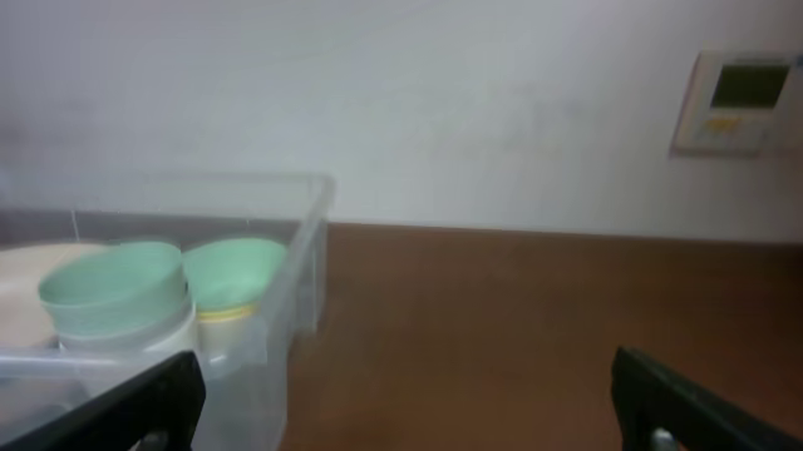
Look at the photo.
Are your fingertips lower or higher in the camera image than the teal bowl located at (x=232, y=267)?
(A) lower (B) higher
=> A
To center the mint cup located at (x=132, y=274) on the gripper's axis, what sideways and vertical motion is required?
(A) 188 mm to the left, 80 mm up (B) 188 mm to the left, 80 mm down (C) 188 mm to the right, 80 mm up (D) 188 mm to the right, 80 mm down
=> B
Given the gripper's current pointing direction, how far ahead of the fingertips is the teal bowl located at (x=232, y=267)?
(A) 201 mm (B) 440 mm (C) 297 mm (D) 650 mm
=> C
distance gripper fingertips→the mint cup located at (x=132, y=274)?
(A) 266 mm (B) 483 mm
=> A
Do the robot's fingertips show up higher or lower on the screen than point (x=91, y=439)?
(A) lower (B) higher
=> B
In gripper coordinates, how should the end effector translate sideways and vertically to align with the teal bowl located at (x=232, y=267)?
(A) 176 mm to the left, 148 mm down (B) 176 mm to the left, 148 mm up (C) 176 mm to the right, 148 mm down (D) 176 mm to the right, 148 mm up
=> A
